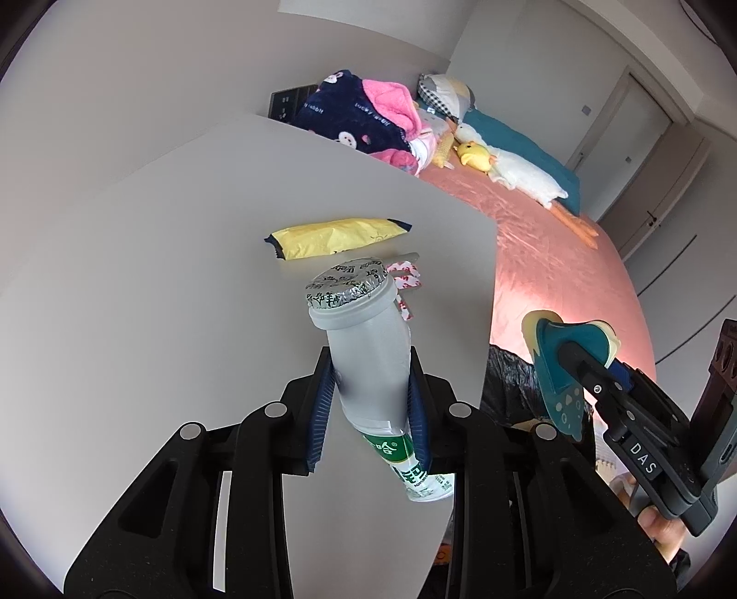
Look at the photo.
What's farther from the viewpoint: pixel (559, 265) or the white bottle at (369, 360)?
pixel (559, 265)

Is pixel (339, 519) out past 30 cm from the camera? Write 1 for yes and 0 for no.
0

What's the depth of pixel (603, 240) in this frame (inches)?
60.8 in

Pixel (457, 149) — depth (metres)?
1.349 m

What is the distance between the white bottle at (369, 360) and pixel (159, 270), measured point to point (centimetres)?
22.3 cm

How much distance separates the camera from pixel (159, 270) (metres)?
0.206 m

